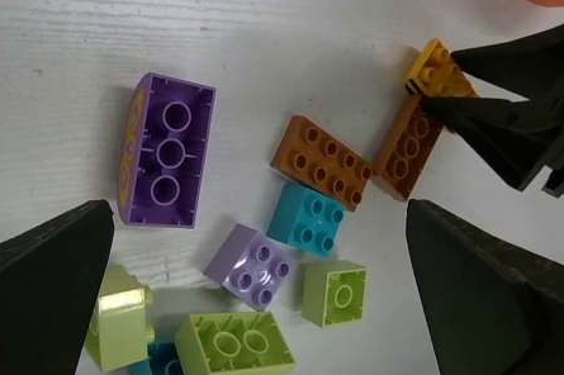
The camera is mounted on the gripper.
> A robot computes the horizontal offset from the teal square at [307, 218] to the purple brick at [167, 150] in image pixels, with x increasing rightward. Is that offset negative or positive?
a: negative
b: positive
a: negative
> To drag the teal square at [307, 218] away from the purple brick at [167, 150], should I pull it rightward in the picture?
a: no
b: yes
b: yes
